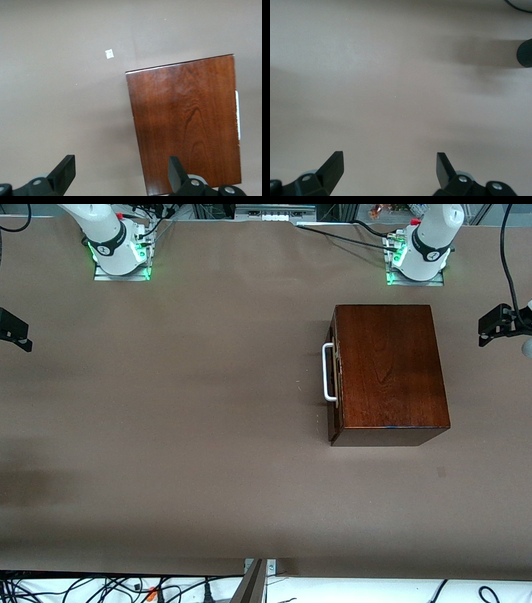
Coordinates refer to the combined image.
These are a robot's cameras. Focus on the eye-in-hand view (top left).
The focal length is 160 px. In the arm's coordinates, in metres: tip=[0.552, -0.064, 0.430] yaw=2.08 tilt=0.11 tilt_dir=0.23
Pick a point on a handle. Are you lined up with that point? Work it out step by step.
Handle: at (237, 116)
Spot straight below the gripper: (130, 107)
Gap right in the picture: about 0.262 m
Gap up in the picture: about -0.026 m
Picture right, in the arm's axes = (cos(yaw), sin(yaw)) = (cos(2.08), sin(2.08)) = (-0.487, 0.873)
Picture up, in the arm's axes = (-sin(yaw), cos(yaw)) = (-0.873, -0.487)
Move = gap right * picture right + gap up * picture up = 0.262 * (-0.487, 0.873) + (-0.026) * (-0.873, -0.487) = (-0.105, 0.241) m
Target = tip + move = (0.552, -0.064) + (-0.105, 0.241) = (0.447, 0.177) m
Length of the move = sqrt((-0.105)^2 + 0.241^2) = 0.263 m
Lined up (within 0.02 m)? 0.263 >= 0.02, so no
